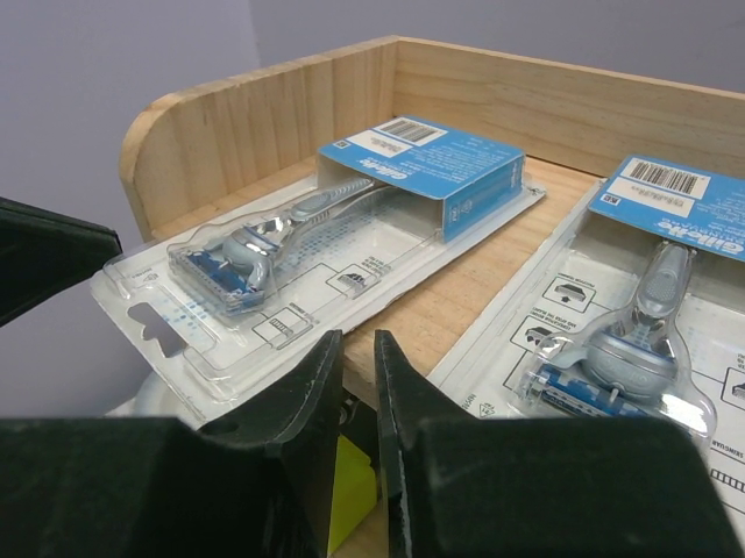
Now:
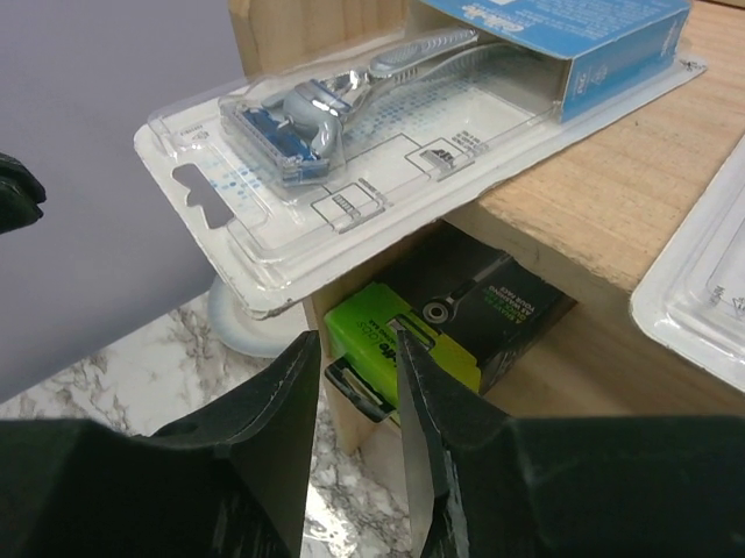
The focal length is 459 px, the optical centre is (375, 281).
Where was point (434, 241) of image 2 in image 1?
hidden
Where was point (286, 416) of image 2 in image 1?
on the gripper
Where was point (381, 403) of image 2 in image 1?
hidden
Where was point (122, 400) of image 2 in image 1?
hidden
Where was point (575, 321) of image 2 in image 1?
hidden
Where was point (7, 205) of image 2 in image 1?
moved
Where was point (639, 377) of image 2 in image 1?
hidden
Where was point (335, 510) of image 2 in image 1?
out of view
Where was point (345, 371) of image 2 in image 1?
hidden
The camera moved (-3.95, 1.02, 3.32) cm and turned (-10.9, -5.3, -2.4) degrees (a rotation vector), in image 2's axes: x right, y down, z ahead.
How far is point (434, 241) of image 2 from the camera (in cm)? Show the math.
Same point in image 1: hidden, so can't triangulate
Estimated depth ≈ 34.7 cm
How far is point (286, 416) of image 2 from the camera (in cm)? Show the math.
Same point in image 1: it moves with the camera, so can't triangulate
Estimated depth ≈ 9.4 cm
